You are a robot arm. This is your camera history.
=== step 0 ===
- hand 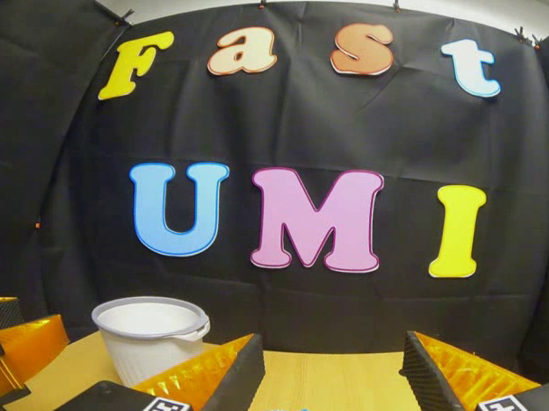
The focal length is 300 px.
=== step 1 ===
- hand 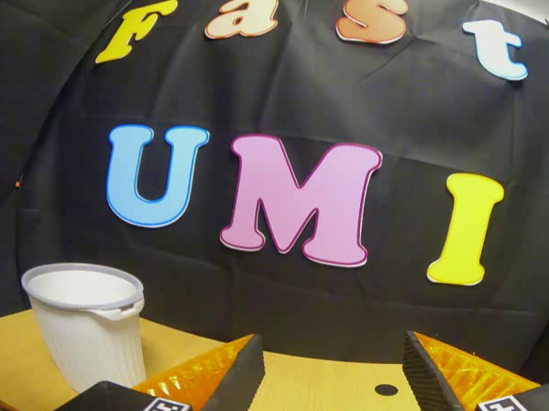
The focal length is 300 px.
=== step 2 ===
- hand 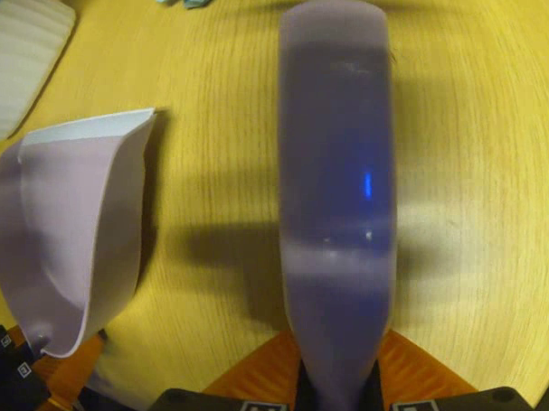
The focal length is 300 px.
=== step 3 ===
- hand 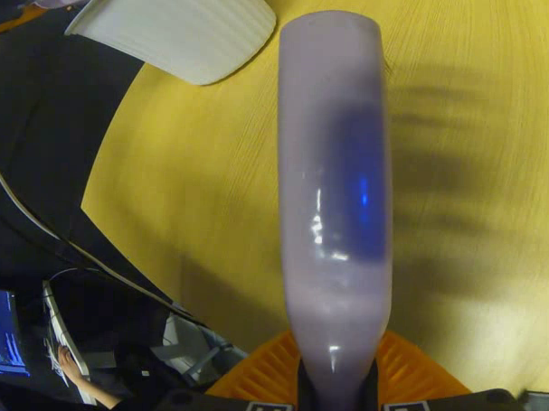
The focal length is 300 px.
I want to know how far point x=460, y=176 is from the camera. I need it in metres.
0.181 meters

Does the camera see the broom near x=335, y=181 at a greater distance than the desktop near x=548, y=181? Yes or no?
no

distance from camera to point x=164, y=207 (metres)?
0.372 meters

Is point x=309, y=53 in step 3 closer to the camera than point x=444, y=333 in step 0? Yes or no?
yes

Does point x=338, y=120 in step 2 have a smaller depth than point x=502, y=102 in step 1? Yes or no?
yes

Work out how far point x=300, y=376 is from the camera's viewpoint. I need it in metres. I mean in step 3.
0.091 meters

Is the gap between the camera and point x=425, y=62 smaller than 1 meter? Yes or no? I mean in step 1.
yes

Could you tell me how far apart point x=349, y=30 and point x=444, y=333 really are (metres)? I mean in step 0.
1.208 meters

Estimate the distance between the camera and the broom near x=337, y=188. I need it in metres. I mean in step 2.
0.084 meters

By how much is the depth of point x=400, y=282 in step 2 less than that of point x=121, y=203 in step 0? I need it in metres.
0.728 meters

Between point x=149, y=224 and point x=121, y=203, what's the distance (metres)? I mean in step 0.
0.139 meters

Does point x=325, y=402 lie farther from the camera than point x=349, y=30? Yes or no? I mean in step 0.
no

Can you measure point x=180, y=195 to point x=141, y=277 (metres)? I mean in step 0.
0.329 meters

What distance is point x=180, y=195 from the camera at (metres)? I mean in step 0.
0.831 meters

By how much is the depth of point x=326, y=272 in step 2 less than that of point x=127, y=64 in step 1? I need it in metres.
0.694 meters

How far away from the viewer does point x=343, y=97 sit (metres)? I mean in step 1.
0.662 meters

